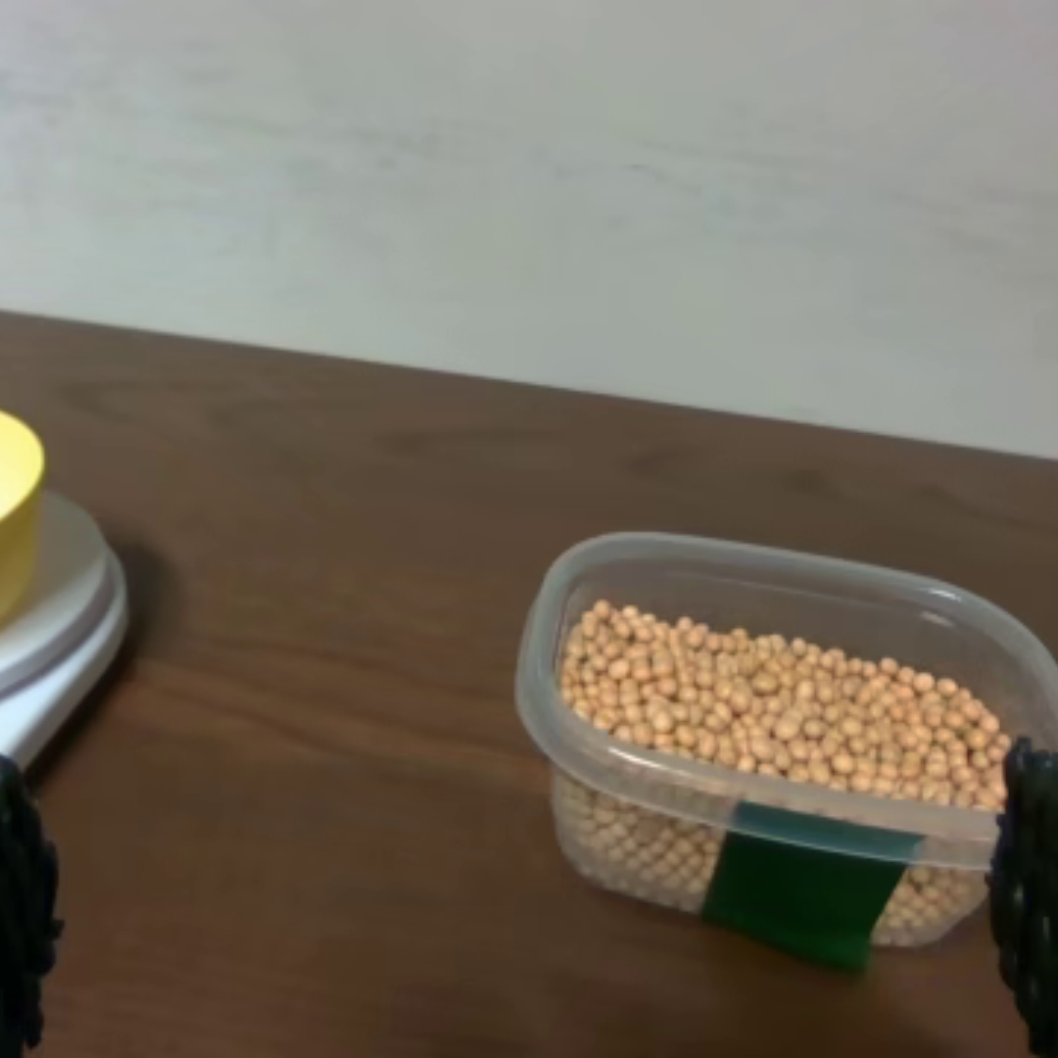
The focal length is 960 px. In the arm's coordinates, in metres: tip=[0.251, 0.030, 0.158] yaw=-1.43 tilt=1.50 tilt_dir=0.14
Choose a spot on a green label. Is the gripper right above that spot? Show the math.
Green label: at (803, 889)
Where the gripper would land: below the image
Gap right in the image ≈ 0.090 m
Gap up in the image ≈ 0.115 m
Image right, in the arm's axes = (cos(yaw), sin(yaw)) = (cos(-1.43), sin(-1.43)) = (0.140, -0.990)
Image up, in the arm's axes = (-sin(yaw), cos(yaw)) = (0.990, 0.140)
Move = gap right × image right + gap up × image up = 0.090 × (0.140, -0.990) + 0.115 × (0.990, 0.140) = (0.126, -0.073) m
Goal = tip + move = (0.251, 0.030) + (0.126, -0.073) = (0.377, -0.043) m
Length of the move = √(0.126² + (-0.073)²) = 0.146 m
Lined up (within 0.02 m)? 0.146 ≥ 0.02, so no
